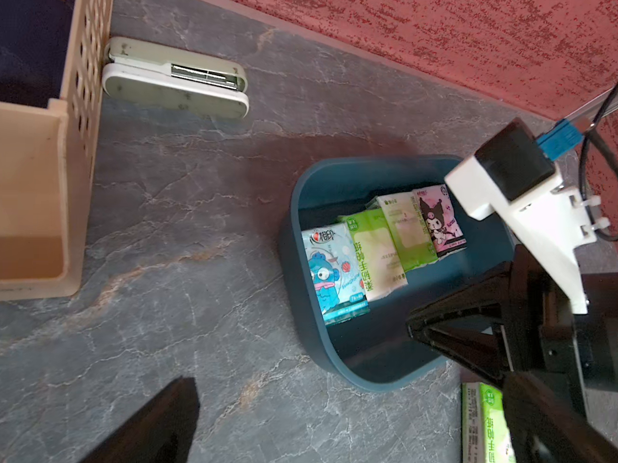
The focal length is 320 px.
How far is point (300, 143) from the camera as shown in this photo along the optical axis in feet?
1.079

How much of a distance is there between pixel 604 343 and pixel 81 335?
0.286m

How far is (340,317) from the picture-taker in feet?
0.850

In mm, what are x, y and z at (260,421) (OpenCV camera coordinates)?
(-32, 123, 242)

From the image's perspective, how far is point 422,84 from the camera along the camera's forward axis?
45.5 cm

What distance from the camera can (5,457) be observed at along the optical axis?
19.4cm

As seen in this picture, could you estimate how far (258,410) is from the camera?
0.801 feet

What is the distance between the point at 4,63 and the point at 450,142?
44.4cm

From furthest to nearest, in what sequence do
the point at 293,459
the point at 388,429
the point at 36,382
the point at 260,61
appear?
the point at 260,61
the point at 388,429
the point at 293,459
the point at 36,382

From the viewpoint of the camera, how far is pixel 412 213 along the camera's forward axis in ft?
1.054

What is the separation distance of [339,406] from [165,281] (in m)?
0.159

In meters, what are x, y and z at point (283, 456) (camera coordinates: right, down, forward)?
(-0.015, 0.146, 0.241)

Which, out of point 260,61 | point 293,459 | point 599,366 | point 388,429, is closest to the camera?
point 599,366

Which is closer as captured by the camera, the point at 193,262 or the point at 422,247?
the point at 193,262

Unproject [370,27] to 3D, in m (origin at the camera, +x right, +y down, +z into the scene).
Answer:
(0.086, -0.264, 0.420)

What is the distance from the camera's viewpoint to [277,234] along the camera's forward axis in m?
0.288

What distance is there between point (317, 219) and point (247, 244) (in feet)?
0.221

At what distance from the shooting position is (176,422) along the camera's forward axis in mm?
93

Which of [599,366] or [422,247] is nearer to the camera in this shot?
[599,366]

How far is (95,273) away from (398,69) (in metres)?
0.416

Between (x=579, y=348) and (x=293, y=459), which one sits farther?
(x=293, y=459)

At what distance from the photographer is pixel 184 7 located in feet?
1.057

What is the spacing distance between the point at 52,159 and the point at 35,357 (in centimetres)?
10.6
